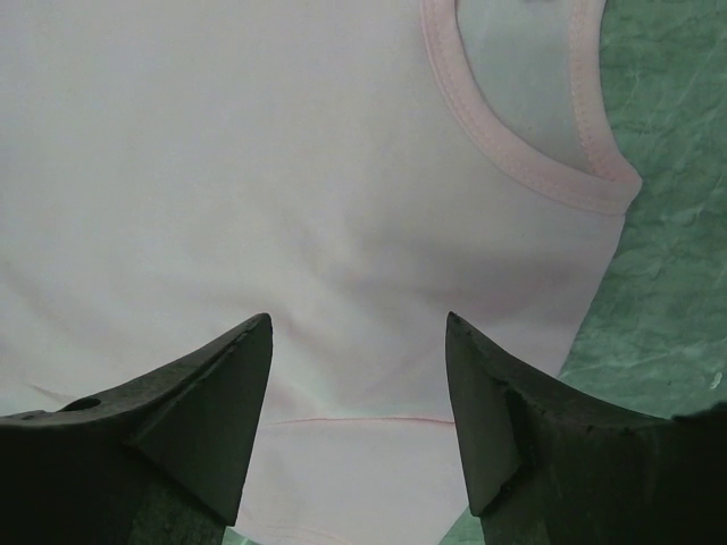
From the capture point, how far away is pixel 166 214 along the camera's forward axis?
21.6cm

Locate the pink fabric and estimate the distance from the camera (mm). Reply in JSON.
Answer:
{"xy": [284, 170], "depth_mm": 205}

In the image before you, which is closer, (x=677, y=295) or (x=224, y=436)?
(x=224, y=436)

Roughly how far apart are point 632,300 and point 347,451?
0.163 meters

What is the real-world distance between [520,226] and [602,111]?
0.057m

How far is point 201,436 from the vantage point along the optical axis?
0.090 m

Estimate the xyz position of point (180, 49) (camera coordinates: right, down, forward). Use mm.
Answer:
(-85, -97, 195)

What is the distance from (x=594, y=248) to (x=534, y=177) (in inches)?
1.68

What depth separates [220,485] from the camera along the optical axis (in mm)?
100

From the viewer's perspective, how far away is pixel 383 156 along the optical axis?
0.651 feet

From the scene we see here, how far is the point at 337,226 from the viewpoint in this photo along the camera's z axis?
0.209 metres

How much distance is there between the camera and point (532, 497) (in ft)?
0.228

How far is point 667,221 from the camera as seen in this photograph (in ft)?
0.637

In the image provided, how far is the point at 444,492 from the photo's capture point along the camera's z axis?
0.244 meters

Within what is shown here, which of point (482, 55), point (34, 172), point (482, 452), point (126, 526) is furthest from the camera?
point (34, 172)

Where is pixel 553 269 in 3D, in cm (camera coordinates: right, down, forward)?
(8.3, 0.0, 20.5)

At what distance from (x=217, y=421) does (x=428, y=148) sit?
14.3cm

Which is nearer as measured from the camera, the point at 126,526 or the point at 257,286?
the point at 126,526
